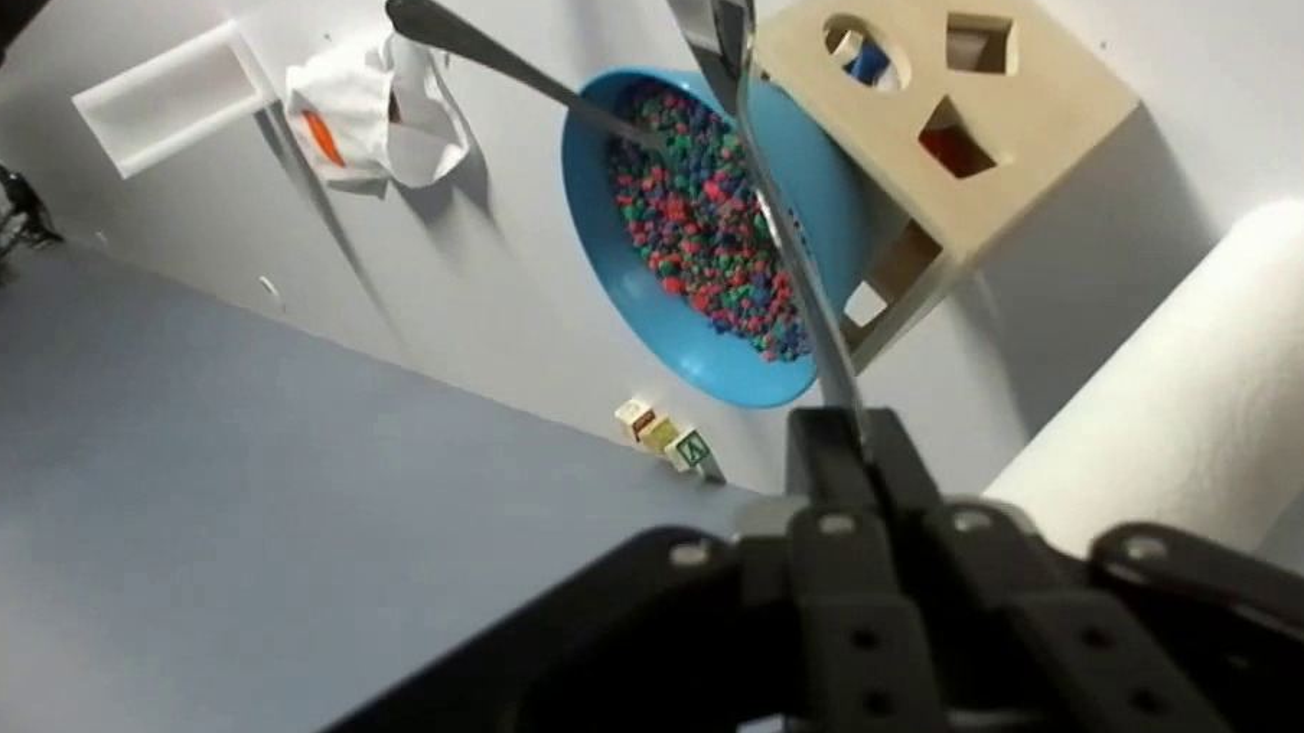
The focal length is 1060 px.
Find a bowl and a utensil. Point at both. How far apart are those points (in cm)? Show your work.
Bowl: at (822, 156), depth ≈ 46.4 cm
Utensil: at (475, 51), depth ≈ 50.3 cm
Difference across the image ≈ 16.9 cm
Depth difference = 50.3 − 46.4 = 3.9 cm
Straight-line distance = √(difference across the image² + depth difference²) = √(16.9² + 3.9²) = 17.3 cm
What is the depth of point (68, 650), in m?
1.46
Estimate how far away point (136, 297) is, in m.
3.07
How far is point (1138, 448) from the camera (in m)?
0.39
